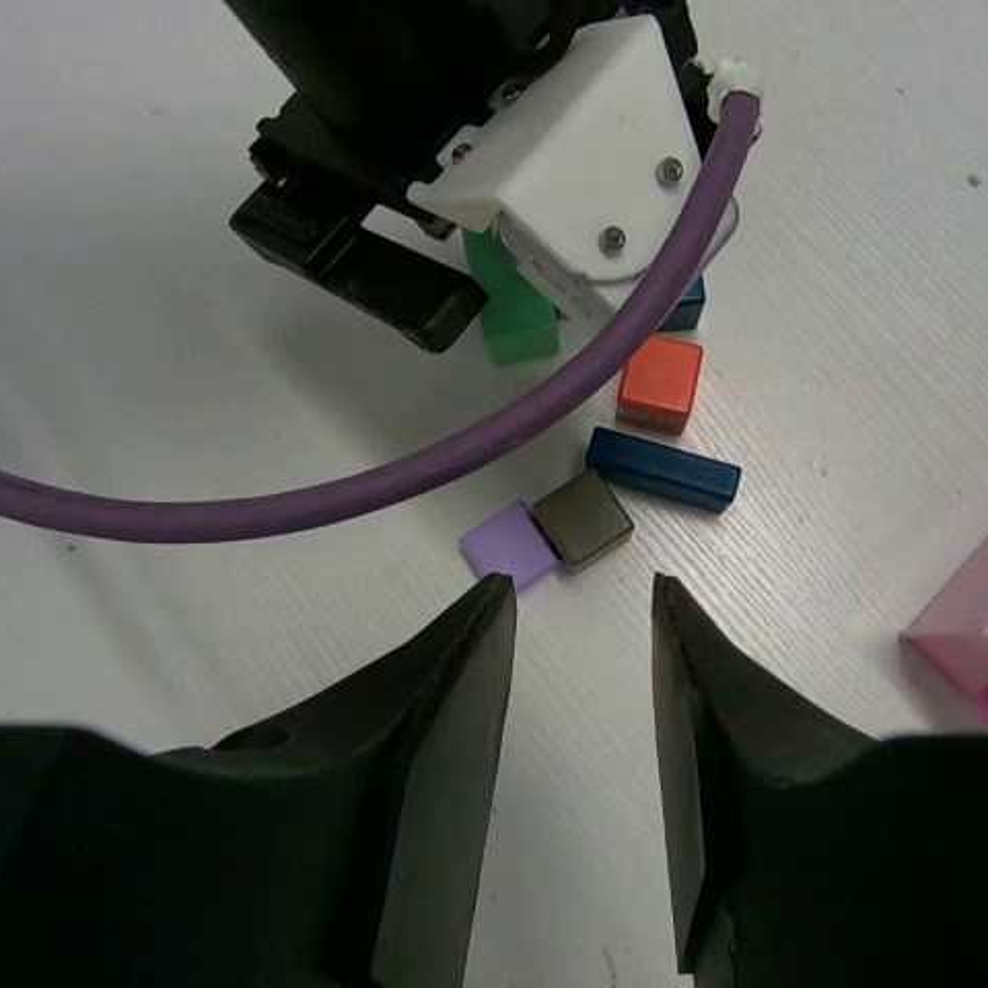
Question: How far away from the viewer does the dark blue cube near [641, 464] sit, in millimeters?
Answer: Its depth is about 312 millimeters.

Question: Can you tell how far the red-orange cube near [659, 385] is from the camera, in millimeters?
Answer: 317 millimeters or so.

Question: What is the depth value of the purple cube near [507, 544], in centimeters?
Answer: It's roughly 31.8 centimeters from the lens.

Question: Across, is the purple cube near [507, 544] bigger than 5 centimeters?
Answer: Nope.

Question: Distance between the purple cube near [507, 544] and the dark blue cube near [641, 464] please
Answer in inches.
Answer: 2.4 inches

